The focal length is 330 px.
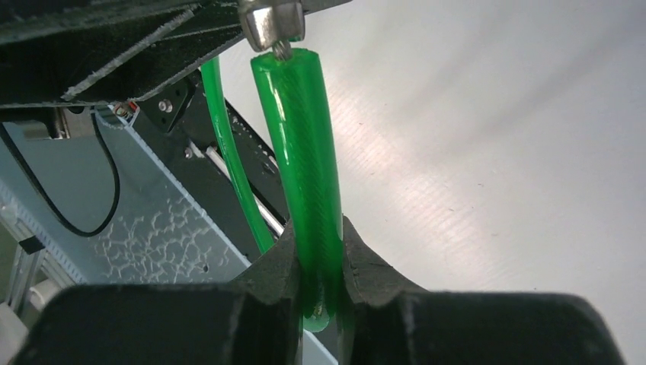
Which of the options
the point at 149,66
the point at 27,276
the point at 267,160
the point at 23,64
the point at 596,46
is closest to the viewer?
the point at 23,64

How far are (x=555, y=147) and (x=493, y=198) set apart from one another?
0.171 ft

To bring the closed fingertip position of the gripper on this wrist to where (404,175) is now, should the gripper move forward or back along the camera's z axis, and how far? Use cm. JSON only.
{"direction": "forward", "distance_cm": 11.6}

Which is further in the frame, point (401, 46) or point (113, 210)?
point (113, 210)

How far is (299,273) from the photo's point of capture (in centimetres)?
9.0

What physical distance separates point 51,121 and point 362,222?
0.24m

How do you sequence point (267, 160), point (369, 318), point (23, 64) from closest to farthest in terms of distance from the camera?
point (369, 318) < point (23, 64) < point (267, 160)

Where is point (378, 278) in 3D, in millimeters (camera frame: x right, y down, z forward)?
(13, 23, 79)

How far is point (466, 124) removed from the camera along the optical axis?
234 millimetres

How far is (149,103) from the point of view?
1.140ft

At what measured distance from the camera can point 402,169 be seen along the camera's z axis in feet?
0.87

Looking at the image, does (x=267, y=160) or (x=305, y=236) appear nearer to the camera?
(x=305, y=236)

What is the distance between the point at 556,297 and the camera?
0.111ft

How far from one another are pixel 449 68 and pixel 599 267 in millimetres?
175

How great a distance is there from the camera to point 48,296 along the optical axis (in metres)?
0.63

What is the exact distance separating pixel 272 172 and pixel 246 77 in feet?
0.29

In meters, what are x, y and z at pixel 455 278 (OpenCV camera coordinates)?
(0.110, 0.081, 0.277)

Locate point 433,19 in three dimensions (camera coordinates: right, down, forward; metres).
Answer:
(0.073, -0.111, 0.221)

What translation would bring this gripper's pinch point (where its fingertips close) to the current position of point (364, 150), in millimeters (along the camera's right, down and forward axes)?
(34, -43, 124)

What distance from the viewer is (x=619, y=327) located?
23.6cm

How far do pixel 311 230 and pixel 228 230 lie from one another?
0.31 meters

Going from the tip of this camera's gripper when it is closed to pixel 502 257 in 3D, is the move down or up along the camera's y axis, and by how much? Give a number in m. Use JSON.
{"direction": "down", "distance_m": 0.042}

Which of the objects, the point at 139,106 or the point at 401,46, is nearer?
the point at 401,46

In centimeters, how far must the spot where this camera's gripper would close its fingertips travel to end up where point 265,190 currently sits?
19.0

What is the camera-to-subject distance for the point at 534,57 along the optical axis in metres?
0.20

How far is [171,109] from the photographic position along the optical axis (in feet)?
1.10

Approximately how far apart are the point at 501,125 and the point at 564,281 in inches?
5.01
